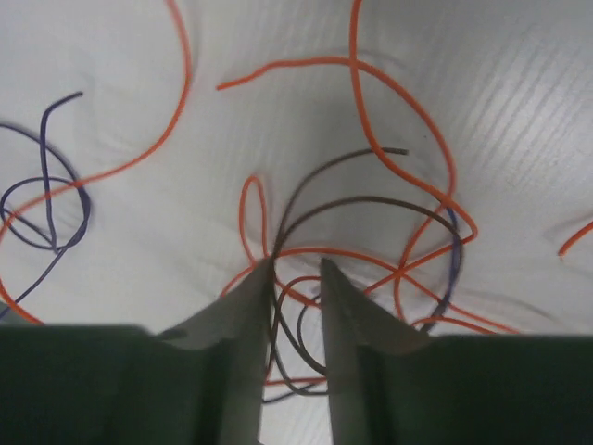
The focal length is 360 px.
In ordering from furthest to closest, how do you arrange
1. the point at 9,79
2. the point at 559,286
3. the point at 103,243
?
the point at 103,243 → the point at 9,79 → the point at 559,286

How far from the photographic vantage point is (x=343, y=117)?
0.13 m

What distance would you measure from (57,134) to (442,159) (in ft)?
0.56

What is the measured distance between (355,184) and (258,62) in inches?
2.21

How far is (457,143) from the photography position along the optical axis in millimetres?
123

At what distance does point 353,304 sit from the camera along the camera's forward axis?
0.10 m

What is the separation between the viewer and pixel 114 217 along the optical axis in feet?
0.59

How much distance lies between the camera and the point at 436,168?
12.8 centimetres

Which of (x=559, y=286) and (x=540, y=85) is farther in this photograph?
(x=559, y=286)

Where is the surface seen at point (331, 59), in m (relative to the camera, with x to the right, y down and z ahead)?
(0.010, -0.054, 0.123)

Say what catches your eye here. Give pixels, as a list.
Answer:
- dark brown cable (366, 199)

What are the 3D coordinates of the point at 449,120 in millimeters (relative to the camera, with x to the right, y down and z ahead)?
(49, -33, 121)

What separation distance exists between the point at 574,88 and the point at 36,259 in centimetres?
26.9

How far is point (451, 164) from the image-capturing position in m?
0.13

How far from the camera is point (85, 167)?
172mm

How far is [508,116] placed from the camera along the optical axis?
0.12m

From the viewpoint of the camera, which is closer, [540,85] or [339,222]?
[540,85]

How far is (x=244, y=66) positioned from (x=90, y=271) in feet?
0.49
